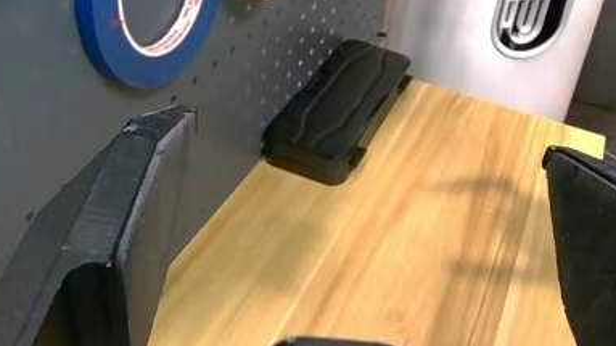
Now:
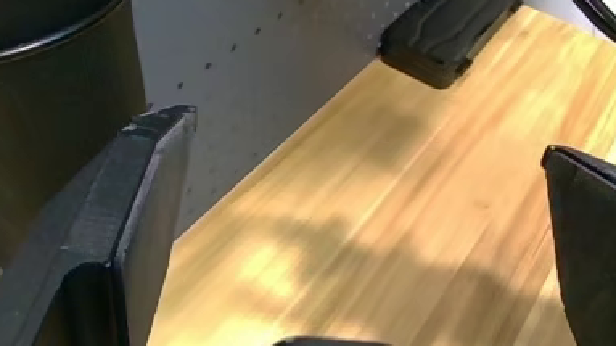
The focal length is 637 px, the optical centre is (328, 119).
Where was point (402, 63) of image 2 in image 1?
[290, 162]
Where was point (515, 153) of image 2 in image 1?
[425, 248]
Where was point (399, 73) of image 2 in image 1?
[288, 173]
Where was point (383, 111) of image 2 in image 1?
[273, 221]
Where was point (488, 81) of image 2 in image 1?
[385, 169]
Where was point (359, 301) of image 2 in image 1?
out of view
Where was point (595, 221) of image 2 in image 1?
on the gripper
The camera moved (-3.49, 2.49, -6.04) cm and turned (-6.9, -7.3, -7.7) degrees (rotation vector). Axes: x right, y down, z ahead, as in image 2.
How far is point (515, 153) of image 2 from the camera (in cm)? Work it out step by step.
Match in image 1: (425, 248)
Lens distortion: small
Without the rotation = (425, 248) rotated by (6.9, 7.3, 7.7) degrees = (494, 189)
Disparity in y = 189 - 153 = 36 px
Pixels from centre = 189 - 119 = 70 px
Depth = (focal length × move down - pixels from centre × move ahead) / disparity = (637 × 2.49 - 70 × (-6.04)) / 36 = (1586.13 - (-422.8)) / 36 = 2008.93 / 36 = 55.8 cm
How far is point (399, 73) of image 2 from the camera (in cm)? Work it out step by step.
Match in image 1: (288, 173)
Lens distortion: small
Without the rotation = (288, 173) rotated by (6.9, 7.3, 7.7) degrees = (367, 96)
Disparity in x = 367 - 399 = -32 px
Pixels from centre = 367 - 328 = 39 px
Depth = (focal length × move right - pixels from centre × move ahead) / disparity = (637 × (-3.49) - 39 × (-6.04)) / (-32) = (-2223.13 - (-235.56)) / (-32) = -1987.57 / (-32) = 62.1 cm
